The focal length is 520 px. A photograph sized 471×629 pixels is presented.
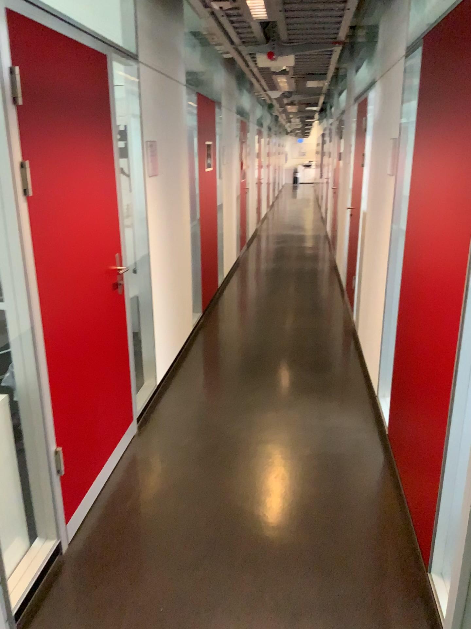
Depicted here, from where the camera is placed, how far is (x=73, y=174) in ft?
7.25

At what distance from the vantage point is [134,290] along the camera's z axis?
314cm

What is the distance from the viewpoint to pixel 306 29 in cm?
330

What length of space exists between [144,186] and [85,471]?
1.80 metres

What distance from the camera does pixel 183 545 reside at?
228 centimetres

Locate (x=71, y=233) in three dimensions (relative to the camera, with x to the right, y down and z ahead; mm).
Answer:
(-694, -314, 2223)

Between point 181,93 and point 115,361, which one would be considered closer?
point 115,361

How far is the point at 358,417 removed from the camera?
11.0ft

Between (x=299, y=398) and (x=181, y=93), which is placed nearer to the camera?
(x=299, y=398)

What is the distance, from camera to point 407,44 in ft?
8.86

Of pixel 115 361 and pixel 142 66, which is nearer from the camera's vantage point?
pixel 115 361

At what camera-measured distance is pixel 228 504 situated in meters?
2.55

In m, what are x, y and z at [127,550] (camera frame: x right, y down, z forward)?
(-0.46, 1.04, 2.25)

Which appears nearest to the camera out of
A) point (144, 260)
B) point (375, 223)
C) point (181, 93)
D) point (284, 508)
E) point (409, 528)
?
point (409, 528)

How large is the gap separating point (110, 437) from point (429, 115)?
2.17 metres

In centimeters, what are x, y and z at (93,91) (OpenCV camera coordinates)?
(-64, -98, 237)

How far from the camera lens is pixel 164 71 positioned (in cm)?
364

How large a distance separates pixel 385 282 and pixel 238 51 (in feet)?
6.26

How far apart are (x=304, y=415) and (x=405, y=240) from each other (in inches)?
61.0

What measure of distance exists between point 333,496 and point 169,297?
2.00 meters

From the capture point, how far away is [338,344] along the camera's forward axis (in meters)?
4.66

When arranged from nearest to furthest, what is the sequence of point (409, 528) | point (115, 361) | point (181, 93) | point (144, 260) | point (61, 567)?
point (61, 567), point (409, 528), point (115, 361), point (144, 260), point (181, 93)

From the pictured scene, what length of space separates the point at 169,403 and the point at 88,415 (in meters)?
1.13
